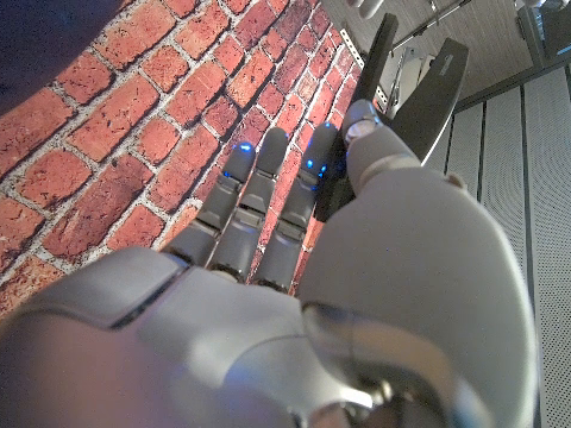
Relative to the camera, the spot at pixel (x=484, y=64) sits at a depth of 164 cm.
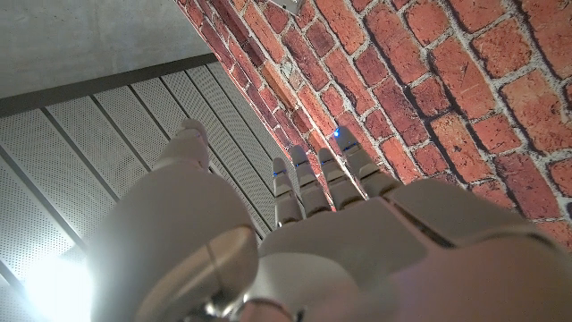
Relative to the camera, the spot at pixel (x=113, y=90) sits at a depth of 116 cm.
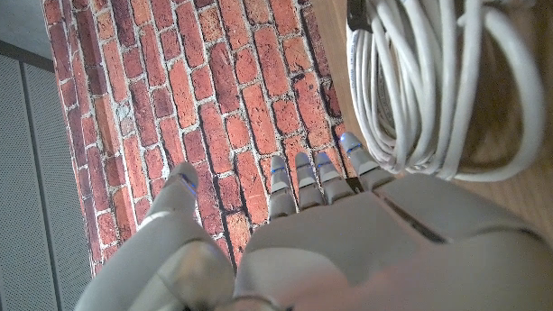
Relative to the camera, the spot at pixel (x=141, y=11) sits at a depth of 61 cm.
